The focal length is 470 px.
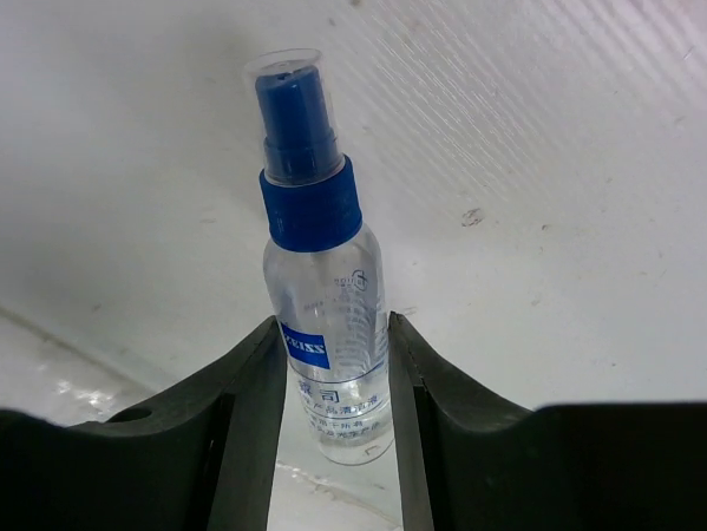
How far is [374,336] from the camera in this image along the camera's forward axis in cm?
13.5

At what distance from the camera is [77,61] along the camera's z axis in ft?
0.462

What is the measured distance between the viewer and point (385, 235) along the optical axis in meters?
0.171

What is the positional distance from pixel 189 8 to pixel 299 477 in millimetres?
224

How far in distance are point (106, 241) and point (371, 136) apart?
0.351 ft

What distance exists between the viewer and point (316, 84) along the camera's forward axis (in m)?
0.095

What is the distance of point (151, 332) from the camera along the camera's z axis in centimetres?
19.9

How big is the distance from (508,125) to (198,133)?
0.100 metres

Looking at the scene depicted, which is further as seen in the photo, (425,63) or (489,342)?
(489,342)

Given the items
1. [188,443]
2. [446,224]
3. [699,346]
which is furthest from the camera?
[699,346]

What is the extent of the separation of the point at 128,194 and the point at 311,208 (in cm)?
9.3

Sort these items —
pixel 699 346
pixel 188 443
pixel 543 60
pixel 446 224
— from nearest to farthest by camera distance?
1. pixel 188 443
2. pixel 543 60
3. pixel 446 224
4. pixel 699 346

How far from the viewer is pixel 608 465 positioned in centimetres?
3.1

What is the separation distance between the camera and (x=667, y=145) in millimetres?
150

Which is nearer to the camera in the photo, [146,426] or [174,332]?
[146,426]

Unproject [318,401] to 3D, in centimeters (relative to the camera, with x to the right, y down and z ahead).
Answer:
(-1.1, 4.1, 14.1)

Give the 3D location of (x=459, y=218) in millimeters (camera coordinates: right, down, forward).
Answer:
(38, -17, 167)

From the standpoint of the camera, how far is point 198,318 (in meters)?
0.195

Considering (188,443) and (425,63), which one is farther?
(425,63)

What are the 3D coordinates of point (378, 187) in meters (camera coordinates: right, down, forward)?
(0.009, -0.027, 0.161)

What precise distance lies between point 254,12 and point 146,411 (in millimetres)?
112

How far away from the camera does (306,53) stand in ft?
0.443

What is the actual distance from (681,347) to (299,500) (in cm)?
20.8
